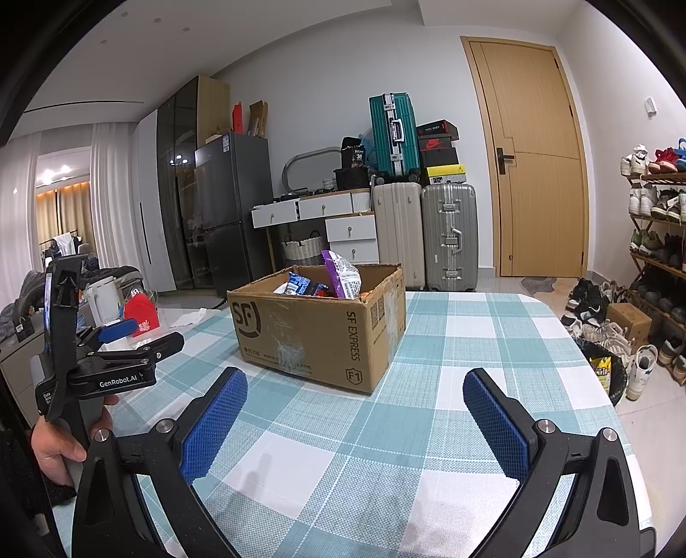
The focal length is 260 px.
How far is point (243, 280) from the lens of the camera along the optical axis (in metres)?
2.07

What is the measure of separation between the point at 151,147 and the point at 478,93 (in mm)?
3347

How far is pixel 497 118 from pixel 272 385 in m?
2.38

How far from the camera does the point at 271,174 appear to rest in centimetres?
214.3

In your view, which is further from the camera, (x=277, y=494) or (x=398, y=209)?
(x=398, y=209)

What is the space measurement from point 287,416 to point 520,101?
259.1 cm

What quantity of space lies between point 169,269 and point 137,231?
2.542 feet

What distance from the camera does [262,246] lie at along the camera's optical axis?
208.9cm

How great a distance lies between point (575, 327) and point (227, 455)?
138.7cm

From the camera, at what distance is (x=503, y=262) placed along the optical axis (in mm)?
1924

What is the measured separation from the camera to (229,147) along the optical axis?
5.437 ft

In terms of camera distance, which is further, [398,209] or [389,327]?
[398,209]

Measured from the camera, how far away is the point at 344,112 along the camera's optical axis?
5.940 ft

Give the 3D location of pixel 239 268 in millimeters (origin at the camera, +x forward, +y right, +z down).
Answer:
(2041, -947, -236)

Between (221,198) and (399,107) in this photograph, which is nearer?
(399,107)

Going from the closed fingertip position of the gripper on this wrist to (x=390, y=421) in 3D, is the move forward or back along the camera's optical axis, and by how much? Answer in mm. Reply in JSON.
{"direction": "forward", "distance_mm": 89}

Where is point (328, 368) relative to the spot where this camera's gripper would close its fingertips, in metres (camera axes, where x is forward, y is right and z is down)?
(0.141, -0.027, 0.038)

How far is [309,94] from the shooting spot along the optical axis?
1808 millimetres

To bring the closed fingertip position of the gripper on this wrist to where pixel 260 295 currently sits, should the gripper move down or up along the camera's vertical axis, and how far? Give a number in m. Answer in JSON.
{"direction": "up", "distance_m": 0.038}

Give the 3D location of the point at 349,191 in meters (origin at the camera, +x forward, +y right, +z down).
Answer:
(1.672, -0.025, -0.704)

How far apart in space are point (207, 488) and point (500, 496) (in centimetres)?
22.6

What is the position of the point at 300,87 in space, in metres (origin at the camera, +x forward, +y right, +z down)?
(1.797, -0.473, -1.898)

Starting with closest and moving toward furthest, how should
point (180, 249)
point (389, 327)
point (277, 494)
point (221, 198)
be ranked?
point (277, 494), point (389, 327), point (221, 198), point (180, 249)

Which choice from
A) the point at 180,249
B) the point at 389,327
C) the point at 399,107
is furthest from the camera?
the point at 180,249

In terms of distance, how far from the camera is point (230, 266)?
6.813ft

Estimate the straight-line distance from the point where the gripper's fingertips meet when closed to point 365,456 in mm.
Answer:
105

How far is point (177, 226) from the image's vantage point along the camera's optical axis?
2.16m
